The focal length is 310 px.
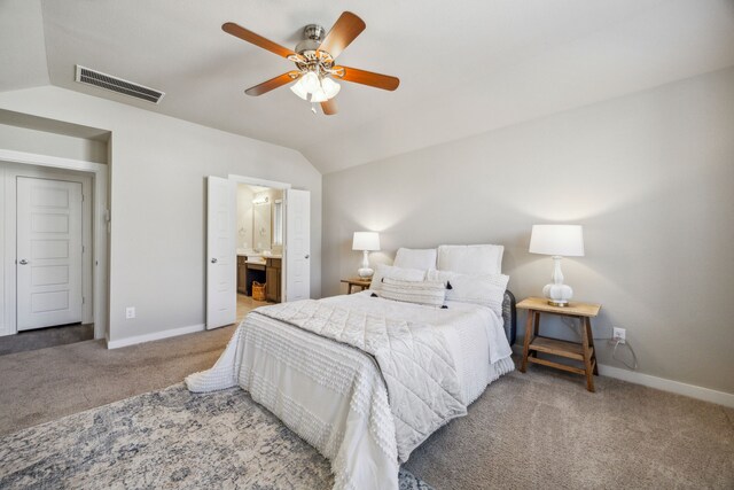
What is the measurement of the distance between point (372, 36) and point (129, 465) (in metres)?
2.97

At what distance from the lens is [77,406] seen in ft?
7.00

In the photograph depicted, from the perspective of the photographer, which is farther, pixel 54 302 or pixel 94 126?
pixel 54 302

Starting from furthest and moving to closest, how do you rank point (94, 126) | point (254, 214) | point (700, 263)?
point (254, 214)
point (94, 126)
point (700, 263)

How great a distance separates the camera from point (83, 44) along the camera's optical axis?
7.65 ft

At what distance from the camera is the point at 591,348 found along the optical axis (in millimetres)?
2551

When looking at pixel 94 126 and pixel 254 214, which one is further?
pixel 254 214

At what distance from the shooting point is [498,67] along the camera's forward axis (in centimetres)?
260

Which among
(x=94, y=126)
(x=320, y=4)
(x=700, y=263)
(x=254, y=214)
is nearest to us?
(x=320, y=4)

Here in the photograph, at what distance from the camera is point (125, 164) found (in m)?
3.36

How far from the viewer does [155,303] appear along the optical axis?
358 cm

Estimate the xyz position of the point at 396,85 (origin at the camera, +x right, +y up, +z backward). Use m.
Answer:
(0.20, 1.08, -2.09)

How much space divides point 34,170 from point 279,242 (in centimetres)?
353

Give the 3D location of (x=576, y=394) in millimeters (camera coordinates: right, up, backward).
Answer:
(1584, -1128, -2340)

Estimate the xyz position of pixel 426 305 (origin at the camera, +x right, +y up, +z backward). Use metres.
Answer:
(0.53, -0.54, -2.77)

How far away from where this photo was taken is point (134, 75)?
2738 millimetres

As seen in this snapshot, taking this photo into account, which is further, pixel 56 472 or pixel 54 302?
pixel 54 302

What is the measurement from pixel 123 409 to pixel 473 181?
3649 millimetres

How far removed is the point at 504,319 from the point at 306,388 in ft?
6.40

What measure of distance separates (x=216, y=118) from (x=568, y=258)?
411 cm

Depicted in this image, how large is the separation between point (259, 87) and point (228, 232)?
2299mm

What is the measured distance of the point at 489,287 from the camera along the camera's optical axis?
2783 mm

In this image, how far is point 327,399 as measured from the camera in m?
1.65
